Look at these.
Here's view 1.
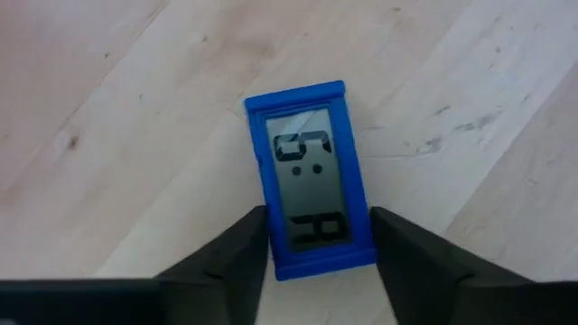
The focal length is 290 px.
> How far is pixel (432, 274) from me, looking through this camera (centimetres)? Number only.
6.7
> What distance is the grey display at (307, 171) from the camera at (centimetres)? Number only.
9.6
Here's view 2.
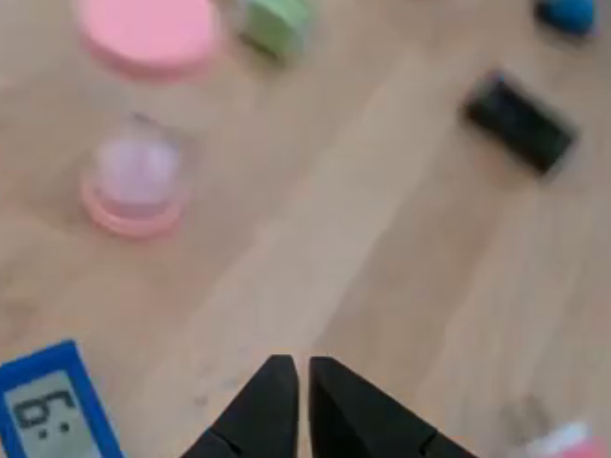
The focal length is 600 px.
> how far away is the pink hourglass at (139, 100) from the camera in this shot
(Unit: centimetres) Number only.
29.3
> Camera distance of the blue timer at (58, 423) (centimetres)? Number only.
19.0
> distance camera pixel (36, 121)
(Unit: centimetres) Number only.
26.8
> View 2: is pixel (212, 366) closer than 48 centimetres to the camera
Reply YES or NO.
YES
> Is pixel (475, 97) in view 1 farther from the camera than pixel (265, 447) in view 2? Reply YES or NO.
YES
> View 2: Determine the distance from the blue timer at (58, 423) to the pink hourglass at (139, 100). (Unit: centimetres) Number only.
16.5
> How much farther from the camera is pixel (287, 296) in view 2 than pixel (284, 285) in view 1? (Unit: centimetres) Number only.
15.3
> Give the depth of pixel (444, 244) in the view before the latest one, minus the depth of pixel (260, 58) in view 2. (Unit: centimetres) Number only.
-26.0
